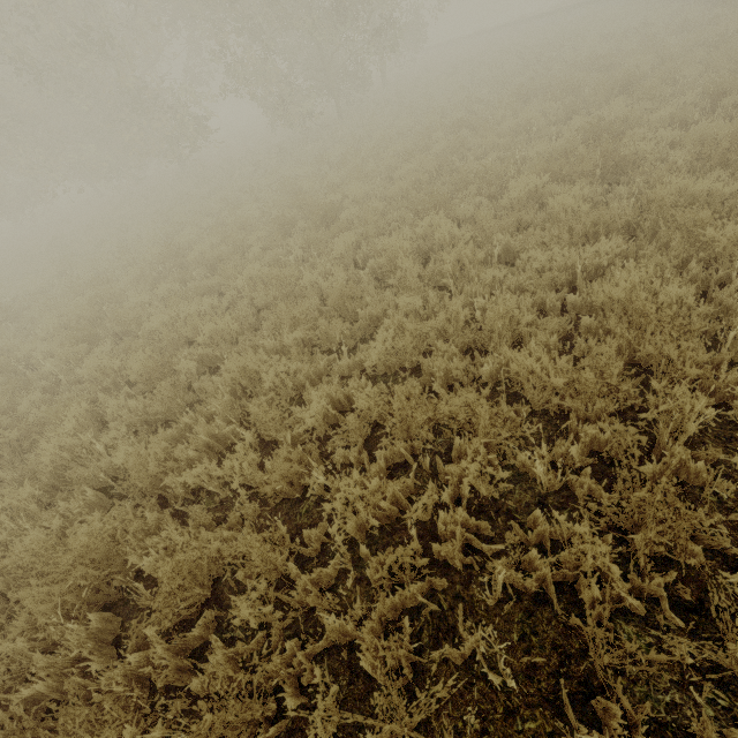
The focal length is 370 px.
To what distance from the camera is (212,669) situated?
2525 millimetres

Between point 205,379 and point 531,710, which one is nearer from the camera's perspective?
point 531,710

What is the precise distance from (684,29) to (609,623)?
1921cm

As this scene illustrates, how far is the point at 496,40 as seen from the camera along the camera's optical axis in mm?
27656

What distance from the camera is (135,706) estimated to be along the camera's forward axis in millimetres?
2727

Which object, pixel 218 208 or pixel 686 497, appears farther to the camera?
pixel 218 208

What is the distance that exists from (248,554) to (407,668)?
5.41 ft

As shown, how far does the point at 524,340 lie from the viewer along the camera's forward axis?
165 inches

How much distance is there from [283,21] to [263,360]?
55.0ft

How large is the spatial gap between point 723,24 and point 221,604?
18.5m

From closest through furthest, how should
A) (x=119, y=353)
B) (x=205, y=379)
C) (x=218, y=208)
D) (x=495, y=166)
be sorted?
(x=205, y=379)
(x=119, y=353)
(x=495, y=166)
(x=218, y=208)

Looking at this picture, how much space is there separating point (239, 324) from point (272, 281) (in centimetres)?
92

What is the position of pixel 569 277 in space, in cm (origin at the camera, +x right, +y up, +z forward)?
(258, 118, 477)

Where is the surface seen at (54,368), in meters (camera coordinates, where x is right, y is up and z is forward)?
(-6.03, 0.01, 7.08)

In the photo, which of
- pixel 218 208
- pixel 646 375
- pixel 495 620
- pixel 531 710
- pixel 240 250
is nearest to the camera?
pixel 531 710

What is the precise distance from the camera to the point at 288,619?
2910 mm

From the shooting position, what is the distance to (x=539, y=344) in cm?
409

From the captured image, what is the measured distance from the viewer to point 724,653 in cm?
217

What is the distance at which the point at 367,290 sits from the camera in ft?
19.4

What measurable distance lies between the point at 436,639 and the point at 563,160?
24.7ft

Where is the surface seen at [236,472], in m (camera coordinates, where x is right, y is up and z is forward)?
(-1.28, -1.00, 3.59)

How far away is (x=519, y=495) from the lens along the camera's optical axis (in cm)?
317

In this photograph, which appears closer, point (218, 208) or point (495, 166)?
point (495, 166)
